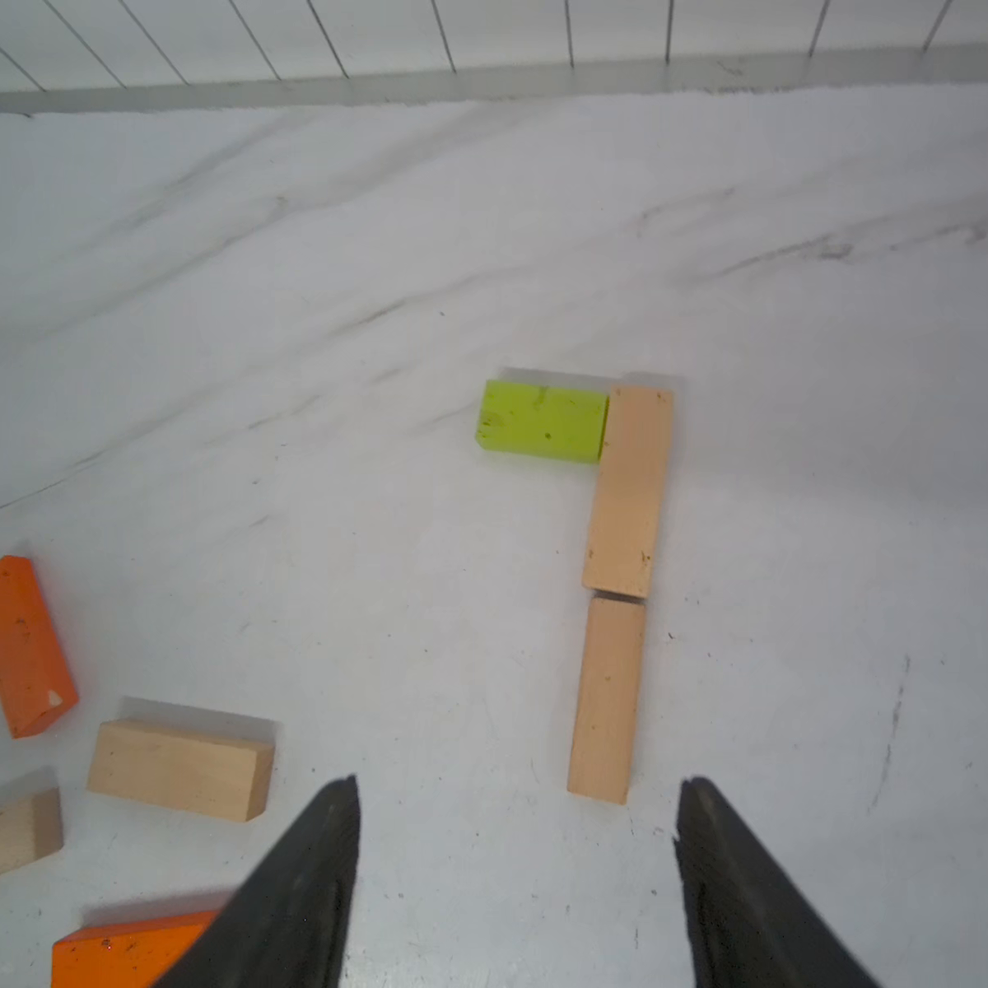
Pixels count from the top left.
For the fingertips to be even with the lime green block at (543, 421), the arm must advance 0.18 m.
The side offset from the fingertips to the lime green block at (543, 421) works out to 0.01 m to the right.
